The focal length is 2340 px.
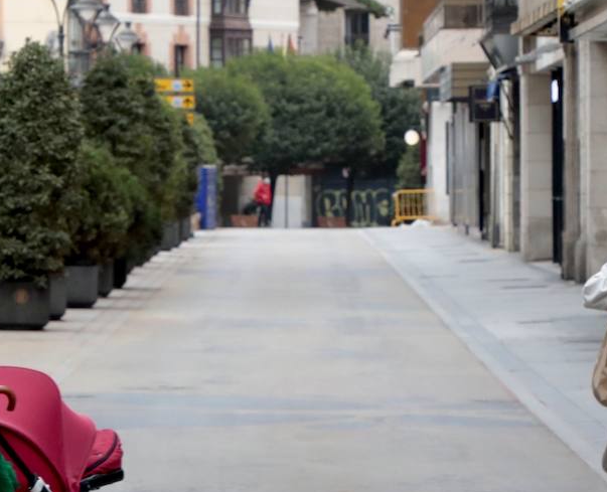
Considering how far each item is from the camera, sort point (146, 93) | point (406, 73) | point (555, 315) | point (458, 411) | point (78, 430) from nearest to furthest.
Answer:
point (78, 430) → point (458, 411) → point (555, 315) → point (146, 93) → point (406, 73)

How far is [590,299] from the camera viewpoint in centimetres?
1038

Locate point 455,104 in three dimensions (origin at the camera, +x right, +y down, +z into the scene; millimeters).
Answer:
(4035, -3768, 62076)

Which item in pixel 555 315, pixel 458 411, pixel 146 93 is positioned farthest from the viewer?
pixel 146 93

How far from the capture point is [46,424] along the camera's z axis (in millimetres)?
7216

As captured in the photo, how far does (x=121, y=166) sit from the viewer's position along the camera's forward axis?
106ft

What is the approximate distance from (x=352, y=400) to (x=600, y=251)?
1526cm

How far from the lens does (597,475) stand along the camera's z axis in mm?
13511

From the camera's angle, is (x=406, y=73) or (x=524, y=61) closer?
(x=524, y=61)

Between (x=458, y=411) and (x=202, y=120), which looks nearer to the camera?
(x=458, y=411)

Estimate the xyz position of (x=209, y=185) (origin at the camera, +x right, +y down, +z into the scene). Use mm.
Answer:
(-2815, -1816, 70358)

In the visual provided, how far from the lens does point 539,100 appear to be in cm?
4287

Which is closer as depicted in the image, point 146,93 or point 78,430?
point 78,430

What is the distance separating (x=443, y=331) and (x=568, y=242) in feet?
31.2

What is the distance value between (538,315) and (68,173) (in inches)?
228

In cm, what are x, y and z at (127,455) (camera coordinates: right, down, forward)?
(-109, 130, 1452)

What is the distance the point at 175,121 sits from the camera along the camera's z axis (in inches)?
1569

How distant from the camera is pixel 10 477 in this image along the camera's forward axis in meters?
7.11

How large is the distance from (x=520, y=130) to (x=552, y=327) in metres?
18.4

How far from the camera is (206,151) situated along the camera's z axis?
66.4 metres

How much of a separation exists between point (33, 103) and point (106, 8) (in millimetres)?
19291

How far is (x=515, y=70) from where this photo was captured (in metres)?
44.1

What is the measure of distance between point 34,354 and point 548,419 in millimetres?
6990
